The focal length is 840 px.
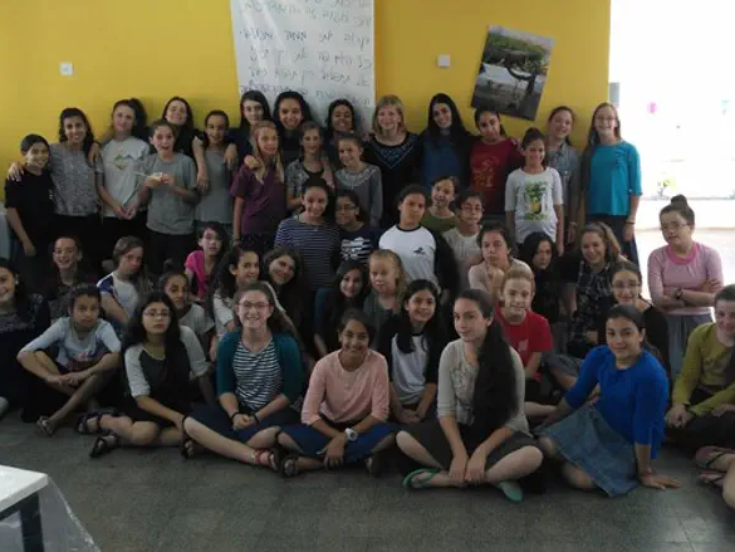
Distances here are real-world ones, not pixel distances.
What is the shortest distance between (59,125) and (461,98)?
253 centimetres

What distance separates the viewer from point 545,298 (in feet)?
13.7

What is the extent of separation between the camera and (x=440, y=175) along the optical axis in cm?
476

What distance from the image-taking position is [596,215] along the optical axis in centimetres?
486

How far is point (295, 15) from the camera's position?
513 centimetres

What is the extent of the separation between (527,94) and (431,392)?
2.30m

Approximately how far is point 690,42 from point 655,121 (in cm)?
93

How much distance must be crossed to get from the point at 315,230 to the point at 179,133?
1.33 metres

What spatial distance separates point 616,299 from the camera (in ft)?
12.5

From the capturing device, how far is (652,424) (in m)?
3.05

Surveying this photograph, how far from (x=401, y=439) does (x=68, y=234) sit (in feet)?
8.87

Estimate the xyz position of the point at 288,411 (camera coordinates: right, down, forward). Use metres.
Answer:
(-0.33, 0.57, 3.55)

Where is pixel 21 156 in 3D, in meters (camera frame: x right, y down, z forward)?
(-2.24, -0.77, 5.57)

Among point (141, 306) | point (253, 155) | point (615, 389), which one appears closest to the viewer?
point (615, 389)

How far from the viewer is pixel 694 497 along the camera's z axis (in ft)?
9.99

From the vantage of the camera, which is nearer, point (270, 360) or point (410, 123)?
point (270, 360)

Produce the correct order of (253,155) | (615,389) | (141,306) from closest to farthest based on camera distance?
(615,389), (141,306), (253,155)

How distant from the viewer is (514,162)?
188 inches

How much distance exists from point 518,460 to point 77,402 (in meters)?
2.08

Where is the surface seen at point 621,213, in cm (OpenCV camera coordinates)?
(147, -36, 483)

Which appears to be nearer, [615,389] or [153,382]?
[615,389]

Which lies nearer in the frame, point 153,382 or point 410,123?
point 153,382

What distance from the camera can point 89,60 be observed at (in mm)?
5426
